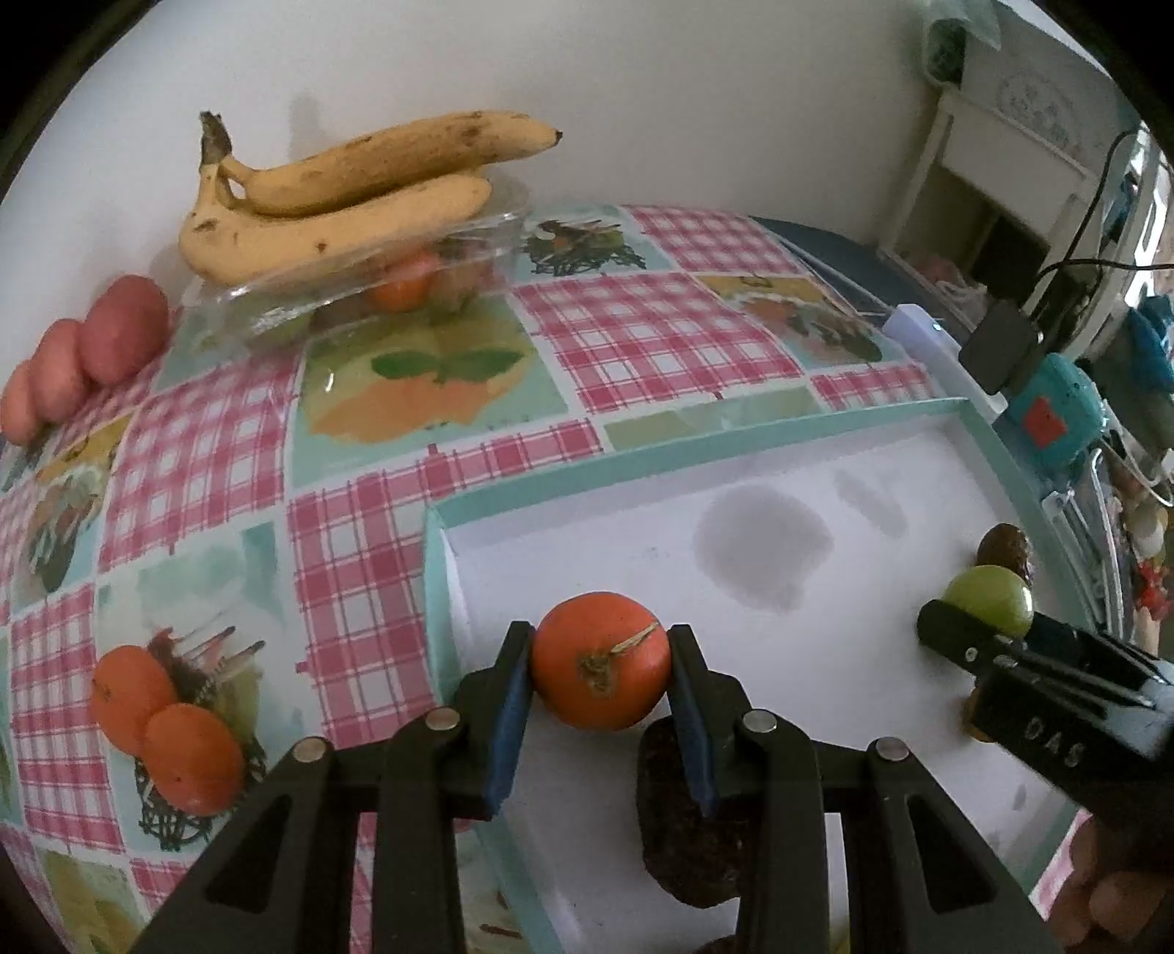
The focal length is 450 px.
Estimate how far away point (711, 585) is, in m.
0.145
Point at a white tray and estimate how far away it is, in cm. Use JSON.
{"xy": [890, 501], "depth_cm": 17.7}
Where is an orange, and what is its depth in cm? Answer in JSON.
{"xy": [596, 674], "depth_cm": 9.6}
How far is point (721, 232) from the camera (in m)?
0.313
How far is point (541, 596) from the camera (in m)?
0.136
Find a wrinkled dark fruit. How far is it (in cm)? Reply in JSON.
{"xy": [695, 856], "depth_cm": 7.9}
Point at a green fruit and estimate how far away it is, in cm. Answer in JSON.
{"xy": [968, 591], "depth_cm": 13.0}
